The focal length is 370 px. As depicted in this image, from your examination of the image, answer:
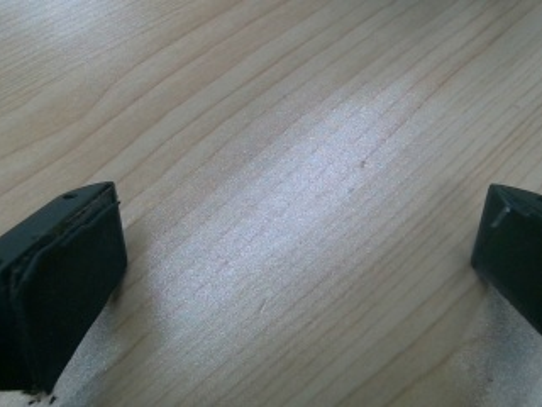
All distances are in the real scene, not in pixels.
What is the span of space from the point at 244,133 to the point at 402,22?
0.241 ft

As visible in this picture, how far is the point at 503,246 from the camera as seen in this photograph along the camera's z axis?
78mm

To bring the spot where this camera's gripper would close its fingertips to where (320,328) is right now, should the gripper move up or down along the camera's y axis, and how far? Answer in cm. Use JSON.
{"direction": "down", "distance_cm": 2.9}

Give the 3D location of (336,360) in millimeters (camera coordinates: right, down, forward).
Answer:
(16, 38, 89)

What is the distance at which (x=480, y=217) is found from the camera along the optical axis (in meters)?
0.103

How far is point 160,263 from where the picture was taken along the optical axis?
0.097m

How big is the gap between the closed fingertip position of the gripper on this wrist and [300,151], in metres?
0.018

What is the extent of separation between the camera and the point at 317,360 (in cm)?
8.9

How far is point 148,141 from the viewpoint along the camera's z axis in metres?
0.112

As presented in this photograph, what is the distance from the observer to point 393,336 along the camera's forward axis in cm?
9.1

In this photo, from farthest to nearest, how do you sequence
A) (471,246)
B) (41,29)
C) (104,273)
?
(41,29) → (471,246) → (104,273)

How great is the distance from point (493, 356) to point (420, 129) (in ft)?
0.218

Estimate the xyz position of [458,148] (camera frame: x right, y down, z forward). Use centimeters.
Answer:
(5.8, -1.7, 11.2)

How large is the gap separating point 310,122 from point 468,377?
0.081 meters

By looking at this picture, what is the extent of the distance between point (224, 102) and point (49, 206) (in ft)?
0.205

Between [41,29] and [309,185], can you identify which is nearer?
[309,185]

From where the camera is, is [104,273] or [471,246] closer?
[104,273]

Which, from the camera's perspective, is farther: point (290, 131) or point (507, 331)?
point (290, 131)

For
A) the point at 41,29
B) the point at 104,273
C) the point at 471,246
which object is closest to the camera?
the point at 104,273

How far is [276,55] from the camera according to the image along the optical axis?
126 millimetres

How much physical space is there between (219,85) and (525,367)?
0.381ft

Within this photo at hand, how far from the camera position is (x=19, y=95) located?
11.8 centimetres

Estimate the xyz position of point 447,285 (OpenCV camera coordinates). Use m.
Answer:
(0.047, 0.022, 0.096)

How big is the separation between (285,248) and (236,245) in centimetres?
1.3

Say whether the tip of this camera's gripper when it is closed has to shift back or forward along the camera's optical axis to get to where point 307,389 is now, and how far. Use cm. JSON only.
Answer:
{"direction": "back", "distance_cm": 2.5}

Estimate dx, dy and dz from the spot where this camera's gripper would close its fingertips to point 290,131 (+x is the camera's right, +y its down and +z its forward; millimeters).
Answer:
(-5, -24, 2)

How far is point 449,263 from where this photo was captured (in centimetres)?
9.8
